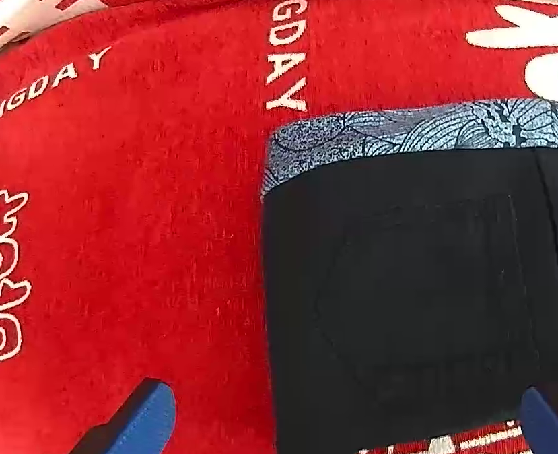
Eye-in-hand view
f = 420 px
(1) Estimate the camera's range to pixel (365, 125).
Solution: 24.2 centimeters
(2) Depth check: is pixel (380, 200) in front of pixel (130, 24) from the camera's point of view?
Solution: Yes
(3) What's the distance from my viewpoint to pixel (462, 413)?
Solution: 18.7 centimeters
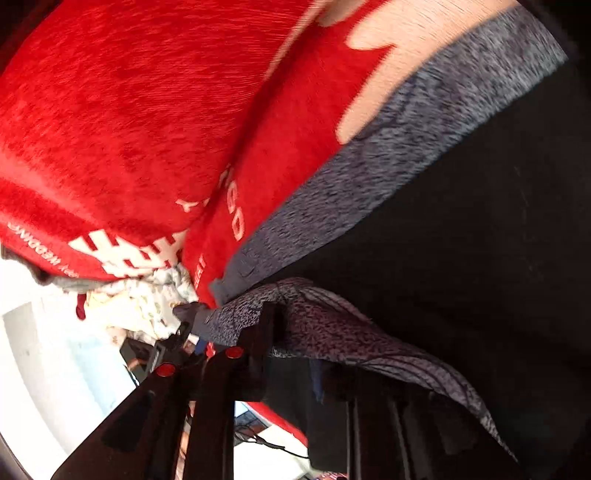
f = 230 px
(4) Estimate the camera's range to pixel (400, 203).
Solution: 8.8 centimeters
(5) Depth check: is pixel (372, 276) in front of pixel (229, 166) from the camera's point of view?
Solution: Yes
(6) What's the distance from my viewpoint to pixel (233, 208)?
Solution: 24.8 centimeters
